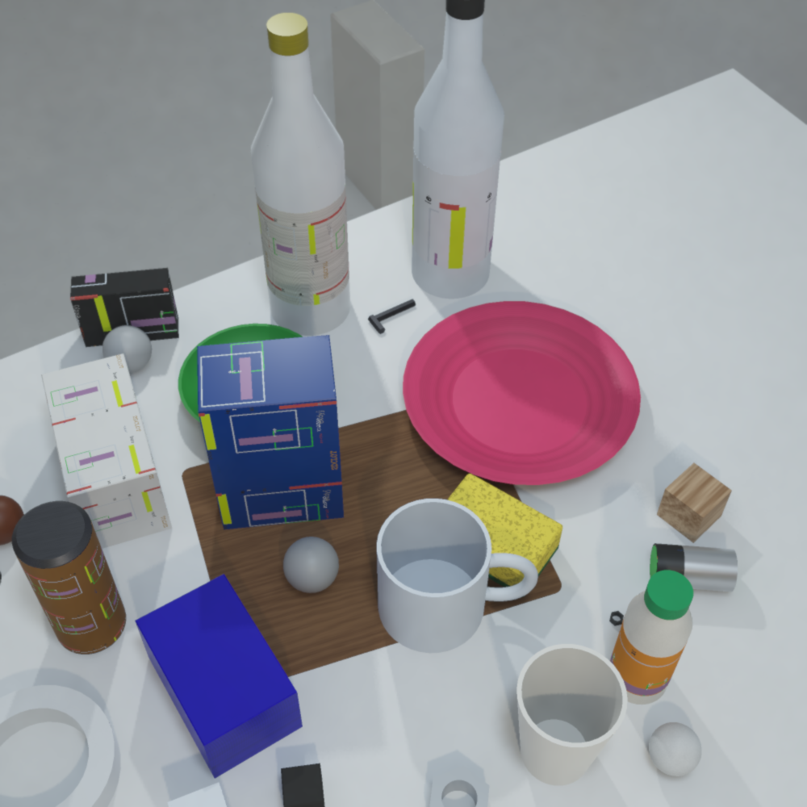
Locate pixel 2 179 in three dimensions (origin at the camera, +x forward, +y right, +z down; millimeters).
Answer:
(2467, -868, -485)

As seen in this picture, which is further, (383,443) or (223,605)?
(383,443)

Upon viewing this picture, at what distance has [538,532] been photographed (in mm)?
881

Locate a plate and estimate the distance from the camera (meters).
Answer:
(521, 392), 1.006 meters

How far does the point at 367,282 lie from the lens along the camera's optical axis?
1096 millimetres

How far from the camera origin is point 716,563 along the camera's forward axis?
86.6cm

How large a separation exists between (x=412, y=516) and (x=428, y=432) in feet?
0.423

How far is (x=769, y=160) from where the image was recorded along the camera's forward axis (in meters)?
1.212

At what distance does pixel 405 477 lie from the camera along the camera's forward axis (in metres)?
0.953

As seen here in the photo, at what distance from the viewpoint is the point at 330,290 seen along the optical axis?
3.331 ft

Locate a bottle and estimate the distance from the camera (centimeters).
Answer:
(456, 163), 95.5 centimeters

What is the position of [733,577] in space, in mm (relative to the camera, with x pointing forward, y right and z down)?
(865, 250, 132)

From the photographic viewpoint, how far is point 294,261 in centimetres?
97.8

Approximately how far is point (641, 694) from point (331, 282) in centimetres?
43.8

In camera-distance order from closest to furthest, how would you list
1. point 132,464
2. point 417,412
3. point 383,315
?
point 132,464 < point 417,412 < point 383,315

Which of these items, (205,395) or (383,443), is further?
(383,443)

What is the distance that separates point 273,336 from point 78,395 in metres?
0.195

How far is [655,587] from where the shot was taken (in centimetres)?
74.4

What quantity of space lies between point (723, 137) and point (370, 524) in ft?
2.041
